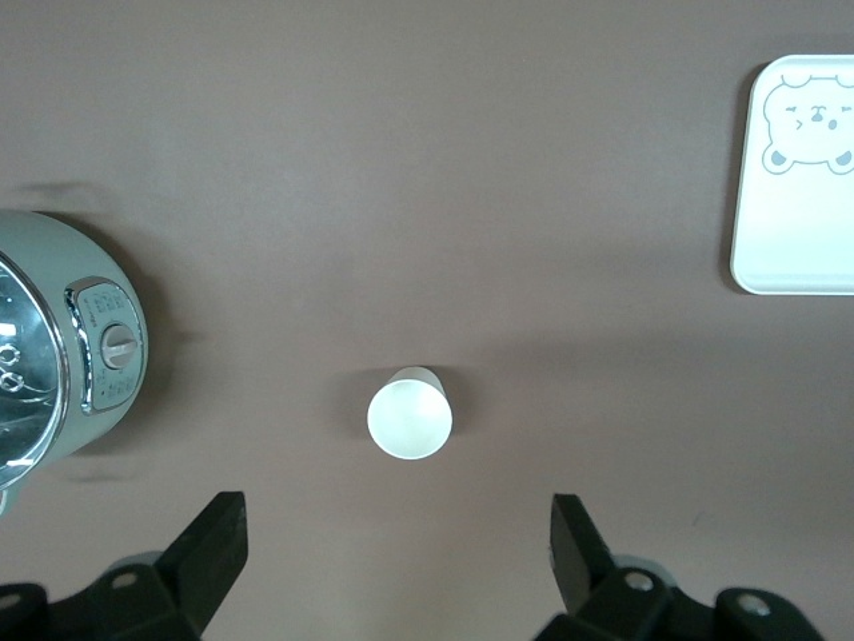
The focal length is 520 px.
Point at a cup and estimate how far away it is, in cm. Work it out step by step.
Pixel: (410, 417)
Endpoints: (380, 448), (442, 386)
Span in pixels = √((442 − 380)² + (448 − 386)²) = 88 px
Actual span ≈ 8.0 cm
Distance = focal length × actual span ÷ span in pixels = 520 × 8.0 ÷ 88 = 47.3 cm
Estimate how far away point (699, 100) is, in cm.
49.0
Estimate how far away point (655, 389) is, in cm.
54.6
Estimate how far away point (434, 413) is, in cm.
46.4
